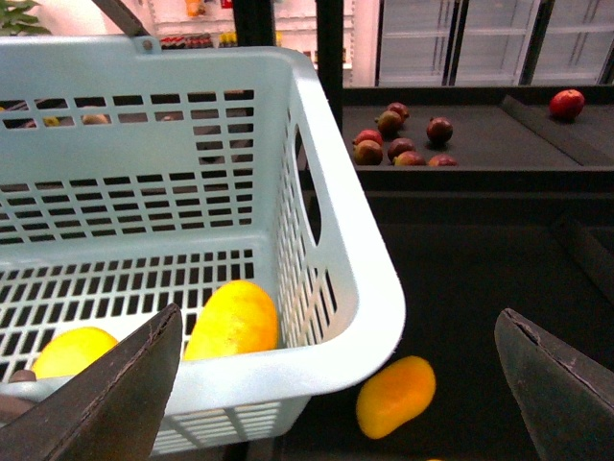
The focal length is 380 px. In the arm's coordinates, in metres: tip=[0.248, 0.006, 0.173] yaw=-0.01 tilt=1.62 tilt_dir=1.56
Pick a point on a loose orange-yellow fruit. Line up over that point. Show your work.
Loose orange-yellow fruit: pixel (395, 397)
Spot straight below the gripper: (336, 395)
Gap right in the picture ≈ 0.075 m
Gap up in the picture ≈ 0.195 m
Picture right, in the arm's axes = (cos(yaw), sin(yaw)) = (cos(-0.01), sin(-0.01)) = (1.000, -0.010)
Picture up, in the arm's axes = (-sin(yaw), cos(yaw)) = (0.010, 1.000)
Move = gap right × picture right + gap up × picture up = 0.075 × (1.000, -0.010) + 0.195 × (0.010, 1.000) = (0.077, 0.194) m
Target = tip + move = (0.248, 0.006) + (0.077, 0.194) = (0.325, 0.200) m
Length of the move = √(0.077² + 0.194²) = 0.209 m
Lined up to begin with (within 0.02 m)? 0.209 ≥ 0.02, so no
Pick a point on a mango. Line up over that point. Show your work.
Mango: pixel (234, 320)
Spot straight below the gripper: (336, 395)
Gap right in the picture ≈ -0.060 m
Gap up in the picture ≈ 0.122 m
Picture right, in the arm's axes = (cos(yaw), sin(yaw)) = (cos(-0.01), sin(-0.01)) = (1.000, -0.010)
Picture up, in the arm's axes = (-sin(yaw), cos(yaw)) = (0.010, 1.000)
Move = gap right × picture right + gap up × picture up = -0.060 × (1.000, -0.010) + 0.122 × (0.010, 1.000) = (-0.059, 0.123) m
Target = tip + move = (0.248, 0.006) + (-0.059, 0.123) = (0.189, 0.129) m
Length of the move = √((-0.059)² + 0.123²) = 0.136 m
Lined up to begin with (within 0.02 m)? 0.136 ≥ 0.02, so no
